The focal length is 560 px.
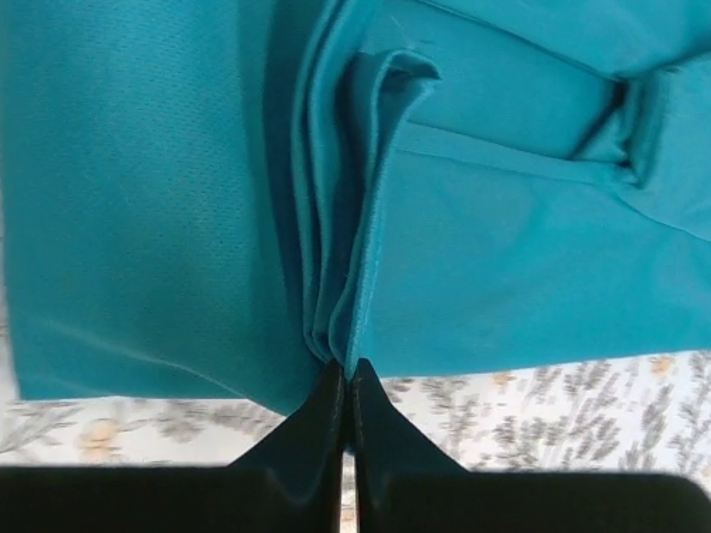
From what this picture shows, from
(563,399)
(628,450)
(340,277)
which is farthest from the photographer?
(628,450)

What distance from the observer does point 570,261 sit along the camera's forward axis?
0.852 ft

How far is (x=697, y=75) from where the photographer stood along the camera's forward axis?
0.771ft

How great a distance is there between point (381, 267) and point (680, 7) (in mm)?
171

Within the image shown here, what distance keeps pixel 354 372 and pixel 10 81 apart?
0.384ft

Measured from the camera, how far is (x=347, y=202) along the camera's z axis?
155 millimetres

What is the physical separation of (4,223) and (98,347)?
4.5 cm

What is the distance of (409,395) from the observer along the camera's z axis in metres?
0.248

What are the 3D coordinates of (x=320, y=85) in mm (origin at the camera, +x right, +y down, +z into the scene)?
(-9, -49, 152)

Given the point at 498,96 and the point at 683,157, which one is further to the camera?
the point at 683,157

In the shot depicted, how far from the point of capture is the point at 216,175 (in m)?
0.162

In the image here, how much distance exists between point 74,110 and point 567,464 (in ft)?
0.999

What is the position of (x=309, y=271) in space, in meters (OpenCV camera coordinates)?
(-0.013, 0.001, 0.156)

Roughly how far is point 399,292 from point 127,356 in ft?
0.342

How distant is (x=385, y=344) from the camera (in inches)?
8.98

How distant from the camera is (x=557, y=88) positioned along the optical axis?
0.230m

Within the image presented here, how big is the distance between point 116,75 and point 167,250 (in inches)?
1.93

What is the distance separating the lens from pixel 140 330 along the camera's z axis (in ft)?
0.556

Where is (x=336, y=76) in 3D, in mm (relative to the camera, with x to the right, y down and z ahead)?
(-5, -52, 156)

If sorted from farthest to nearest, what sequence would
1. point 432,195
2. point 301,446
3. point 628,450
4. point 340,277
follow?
point 628,450 → point 432,195 → point 340,277 → point 301,446

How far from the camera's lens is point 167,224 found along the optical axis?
161 millimetres

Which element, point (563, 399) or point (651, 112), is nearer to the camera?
point (651, 112)

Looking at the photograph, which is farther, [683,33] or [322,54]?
[683,33]
